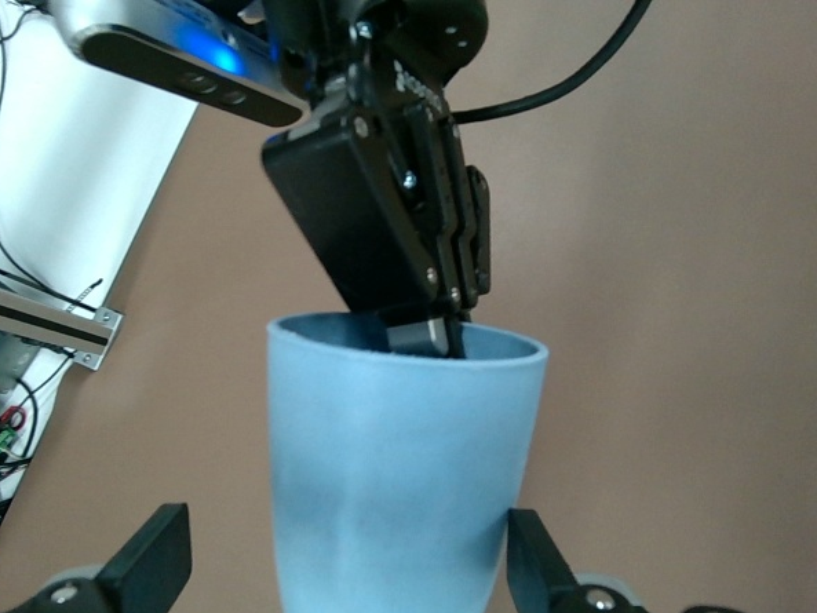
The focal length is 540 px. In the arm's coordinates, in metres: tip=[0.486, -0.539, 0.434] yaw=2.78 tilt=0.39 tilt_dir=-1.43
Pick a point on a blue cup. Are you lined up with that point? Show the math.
Blue cup: pixel (398, 496)
Spot straight below the gripper: (346, 538)
Offset right in the image ≈ 0.021 m
Offset up in the image ≈ 0.013 m
Image right, in the arm's axes = (cos(yaw), sin(yaw)) = (cos(2.78), sin(2.78)) = (-0.935, 0.354)
Image up, in the arm's axes = (-sin(yaw), cos(yaw)) = (-0.354, -0.935)
Move = offset right · image right + offset up · image up = 0.021 · (-0.935, 0.354) + 0.013 · (-0.354, -0.935) = (-0.024, -0.005) m
Goal = tip + move = (0.486, -0.539) + (-0.024, -0.005) = (0.462, -0.544) m
Distance to move = √((-0.024)² + (-0.005)²) = 0.025 m
Lined up (within 0.02 m)? 0.025 ≥ 0.02, so no
